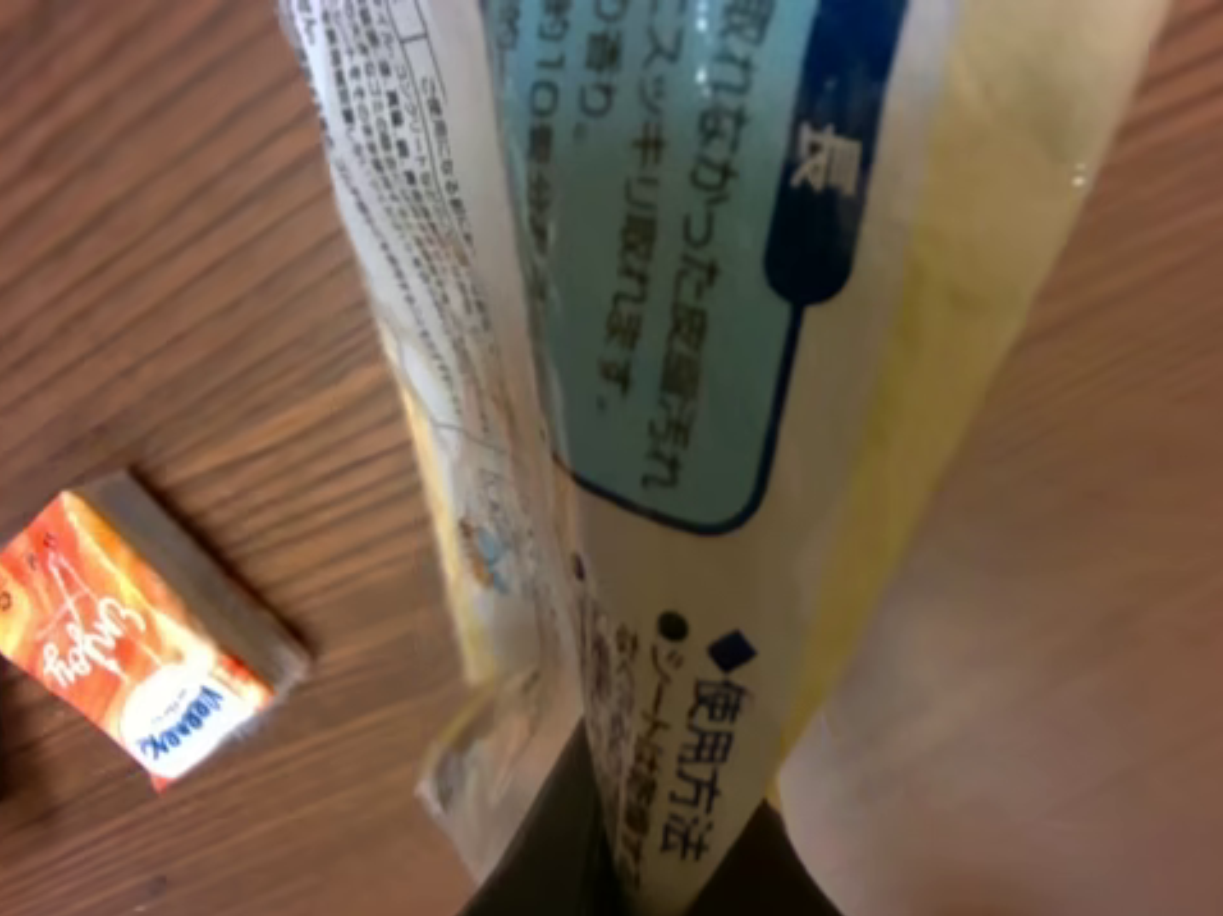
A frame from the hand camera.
Tip to tip, the orange-red packet at pixel (x=103, y=602) measures about 7 centimeters.
The orange-red packet at pixel (x=103, y=602) has a depth from the camera of 20 centimeters.
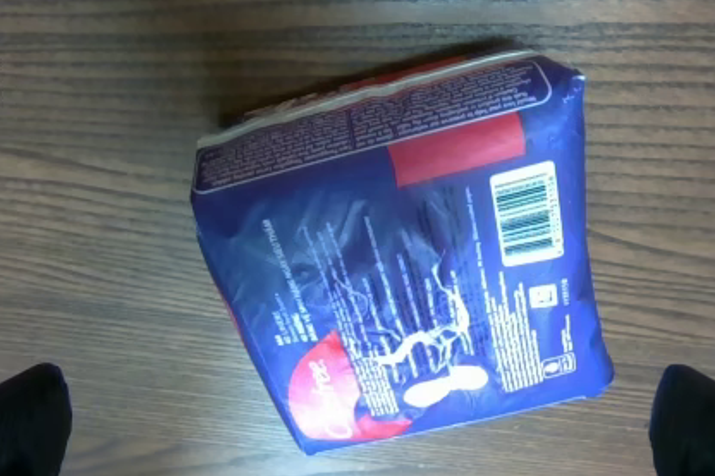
The pack at pixel (x=387, y=195) has a depth from the camera of 16 centimeters.
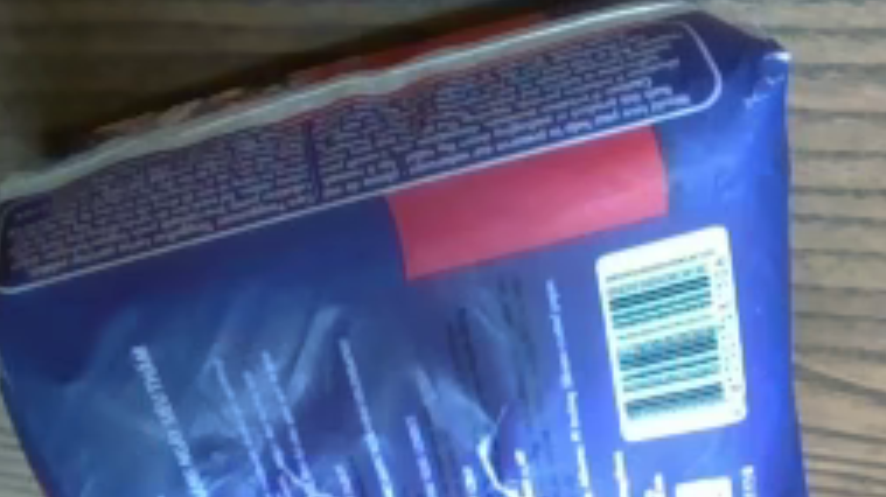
The barcode at pixel (x=667, y=281) has a depth from the camera of 16 centimeters.
